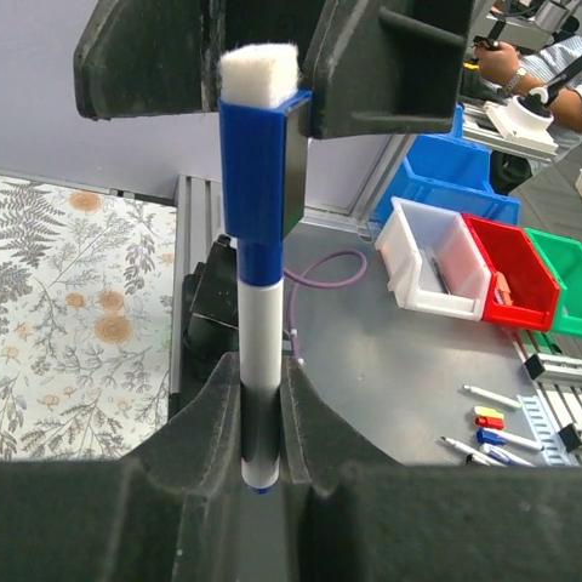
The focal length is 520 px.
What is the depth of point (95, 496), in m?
0.03
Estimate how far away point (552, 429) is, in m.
0.68
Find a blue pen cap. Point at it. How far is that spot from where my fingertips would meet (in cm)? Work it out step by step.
Where the fingertips would meet: at (264, 362), depth ≈ 14.9 cm
Blue pen cap: at (260, 157), depth ≈ 8.4 cm
Ahead = object depth − fingertip depth = 8.4 − 14.9 = -6.5 cm
Right of the fingertips ≈ 0.0 cm
Down from the fingertips ≈ -4.1 cm
Distance = √(ahead² + right² + down²) = √((-6.5)² + 0.0² + (-4.1)²) = 7.7 cm
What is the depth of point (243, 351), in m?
0.11
